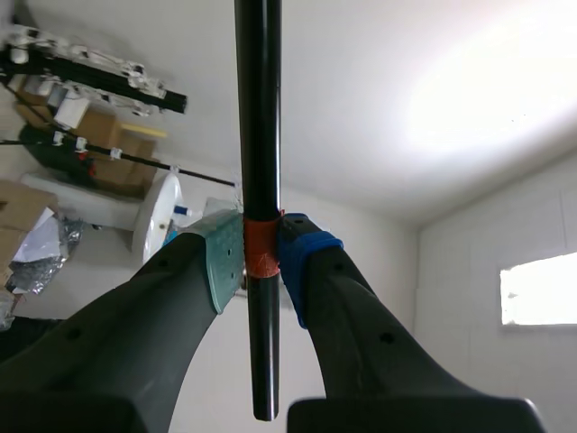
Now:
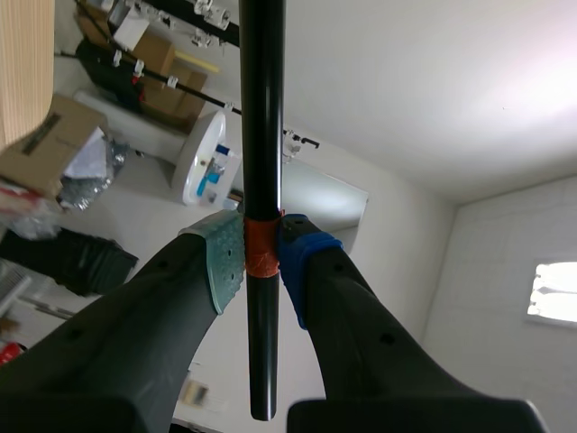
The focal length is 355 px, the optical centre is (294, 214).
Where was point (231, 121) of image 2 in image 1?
[183, 181]
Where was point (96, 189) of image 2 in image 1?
[50, 270]
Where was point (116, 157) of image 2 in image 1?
[71, 234]
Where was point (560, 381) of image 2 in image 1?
[543, 384]
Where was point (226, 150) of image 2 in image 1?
[184, 209]
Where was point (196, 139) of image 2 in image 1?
[150, 203]
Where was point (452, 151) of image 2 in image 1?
[399, 177]
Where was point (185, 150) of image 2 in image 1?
[140, 216]
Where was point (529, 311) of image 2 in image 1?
[503, 320]
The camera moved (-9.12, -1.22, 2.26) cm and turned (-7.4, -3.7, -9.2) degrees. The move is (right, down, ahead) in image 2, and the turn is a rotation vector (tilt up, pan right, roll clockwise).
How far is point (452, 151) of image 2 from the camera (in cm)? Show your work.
Match in image 1: (399, 177)
Lens distortion: small
Corrected for the turn = (399, 177) rotated by (7.4, 3.7, 9.2) degrees = (435, 149)
Shift in x = 435 - 452 = -17 px
Pixels from centre = 435 - 294 = 141 px
Depth = (focal length * move right - pixels from centre * move ahead) / shift = (355 * (-9.12) - 141 * 2.26) / (-17) = (-3237.6 - 318.66) / (-17) = -3556.26 / (-17) = 209.2 cm
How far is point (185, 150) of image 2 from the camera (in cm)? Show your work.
Match in image 1: (140, 216)
Lens distortion: small
Corrected for the turn = (140, 216) rotated by (7.4, 3.7, 9.2) degrees = (170, 148)
Shift in x = 170 - 185 = -15 px
Pixels from centre = 170 - 294 = -124 px
Depth = (focal length * move right - pixels from centre * move ahead) / shift = (355 * (-9.12) - (-124) * 2.26) / (-15) = (-3237.6 - (-280.24)) / (-15) = -2957.36 / (-15) = 197.2 cm
